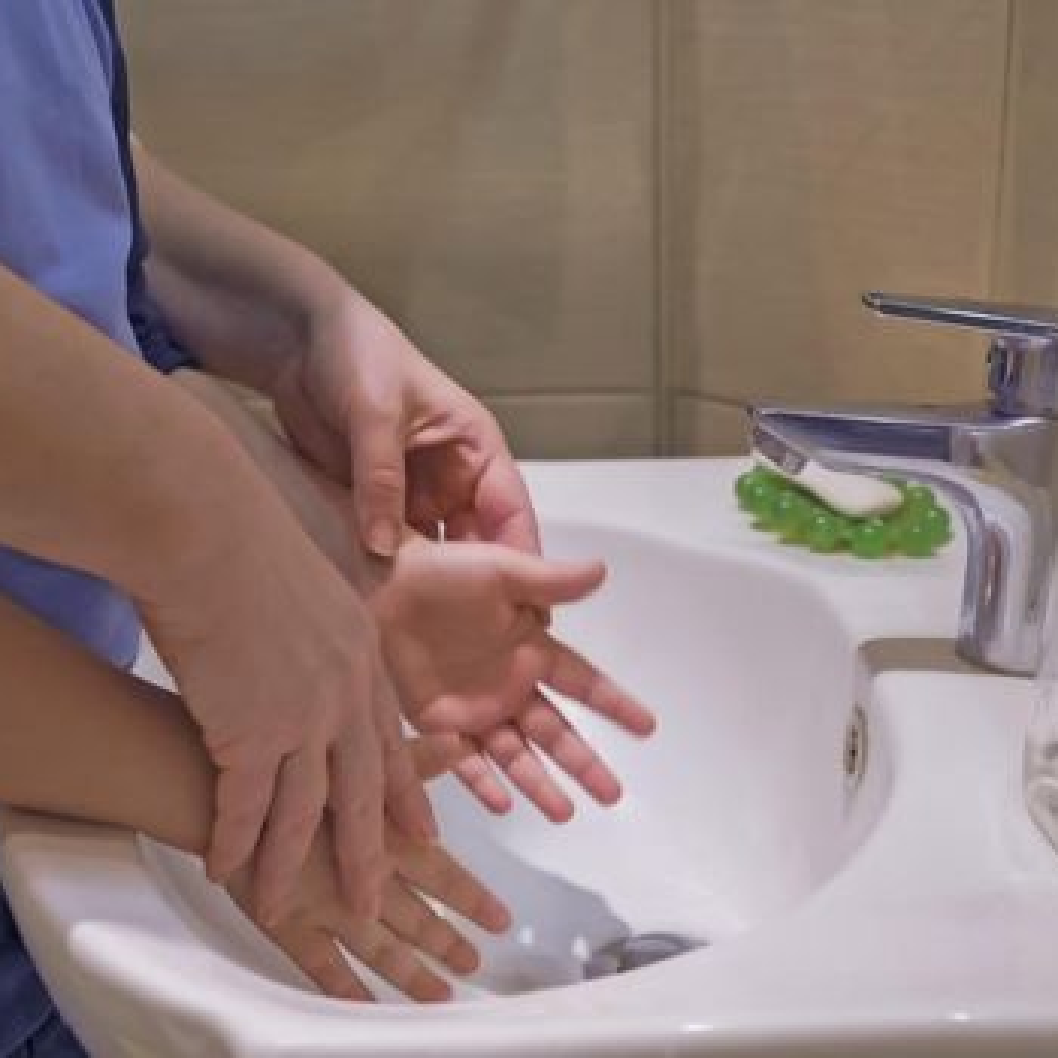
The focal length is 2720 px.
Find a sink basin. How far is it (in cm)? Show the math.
Pixel: (675, 775)
Endpoints: (294, 986), (850, 660)
Apparent span = √((850 − 294)² + (986 − 660)²) = 645 px
Physical span ≈ 26.9 cm
Distance = focal length × physical span ÷ apparent span = 2720 × 26.9 ÷ 645 = 113.4 cm
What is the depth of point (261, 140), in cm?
133.5
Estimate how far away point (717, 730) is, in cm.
116.3
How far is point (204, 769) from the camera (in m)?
0.87
